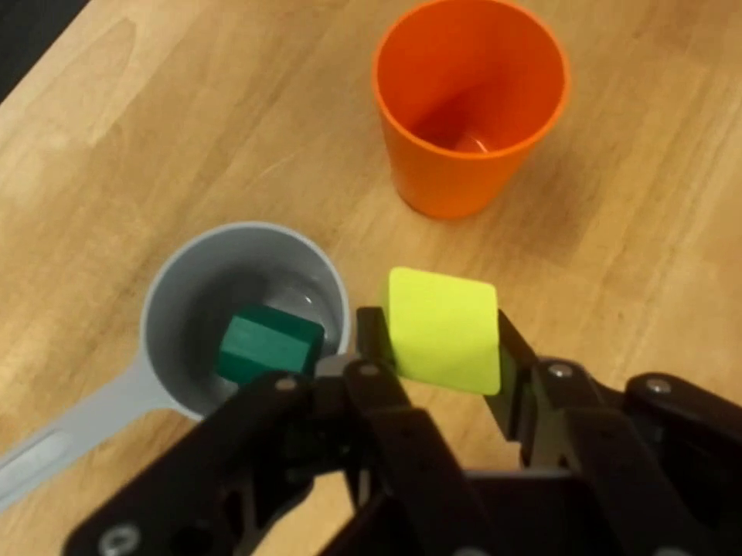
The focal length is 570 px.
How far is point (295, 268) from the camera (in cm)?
27.0
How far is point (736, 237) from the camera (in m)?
0.28
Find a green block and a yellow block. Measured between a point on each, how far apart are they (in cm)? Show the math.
Green block: at (271, 344), depth ≈ 24.4 cm
Yellow block: at (444, 331), depth ≈ 15.5 cm
Offset across the image ≈ 5.8 cm
Depth offset = 24.4 - 15.5 = 8.9 cm
Distance = √(offset across the image² + depth offset²) = √(5.8² + 8.9²) = 10.6 cm
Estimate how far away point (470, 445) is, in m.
0.26
